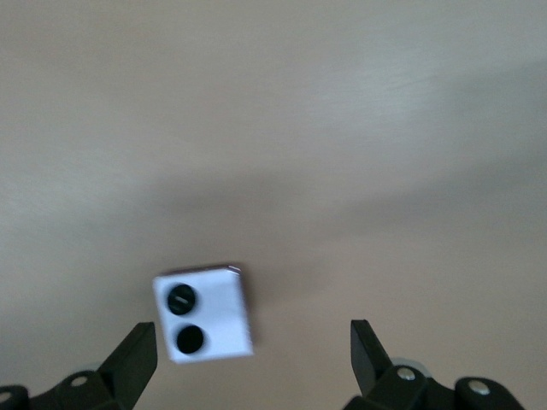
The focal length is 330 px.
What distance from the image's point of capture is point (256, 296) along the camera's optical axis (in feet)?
1.018

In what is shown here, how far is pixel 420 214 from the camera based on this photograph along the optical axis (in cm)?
29.3

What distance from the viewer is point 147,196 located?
0.298 metres

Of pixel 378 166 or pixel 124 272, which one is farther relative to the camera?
pixel 124 272

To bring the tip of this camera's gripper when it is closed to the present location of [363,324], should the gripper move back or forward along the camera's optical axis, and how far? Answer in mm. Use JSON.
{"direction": "back", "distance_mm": 23}

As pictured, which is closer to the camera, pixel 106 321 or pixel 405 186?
pixel 405 186

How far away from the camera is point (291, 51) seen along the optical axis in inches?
10.83

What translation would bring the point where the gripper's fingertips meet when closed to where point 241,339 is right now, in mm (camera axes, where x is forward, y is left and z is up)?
(134, 20, -61)

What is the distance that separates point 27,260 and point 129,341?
0.254 meters

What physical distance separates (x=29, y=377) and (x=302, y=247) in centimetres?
30.3

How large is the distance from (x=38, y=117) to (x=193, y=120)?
138 mm

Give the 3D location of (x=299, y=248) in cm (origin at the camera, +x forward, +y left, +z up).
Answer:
(30.2, -2.2, -3.9)

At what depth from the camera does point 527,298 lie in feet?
0.993

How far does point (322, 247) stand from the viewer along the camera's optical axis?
0.987 ft

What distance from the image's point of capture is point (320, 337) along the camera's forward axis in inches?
12.42

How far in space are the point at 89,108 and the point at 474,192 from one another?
346mm

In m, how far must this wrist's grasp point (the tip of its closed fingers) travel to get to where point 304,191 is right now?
0.153

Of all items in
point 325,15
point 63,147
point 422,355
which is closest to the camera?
point 325,15

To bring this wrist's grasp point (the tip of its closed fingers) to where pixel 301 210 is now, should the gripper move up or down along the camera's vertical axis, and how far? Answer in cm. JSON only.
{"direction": "up", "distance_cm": 5.6}

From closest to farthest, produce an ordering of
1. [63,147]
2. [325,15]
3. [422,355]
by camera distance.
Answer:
[325,15], [63,147], [422,355]

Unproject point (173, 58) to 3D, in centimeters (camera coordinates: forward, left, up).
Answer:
(27.9, 8.7, 12.5)

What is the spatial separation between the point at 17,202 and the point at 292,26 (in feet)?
0.957

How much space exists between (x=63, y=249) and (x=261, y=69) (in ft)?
0.808

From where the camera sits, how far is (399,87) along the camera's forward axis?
27.7 cm

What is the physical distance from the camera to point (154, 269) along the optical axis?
1.014ft

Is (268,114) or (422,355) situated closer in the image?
(268,114)

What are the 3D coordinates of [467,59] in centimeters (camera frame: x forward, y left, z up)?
(27.1, -15.9, 12.2)
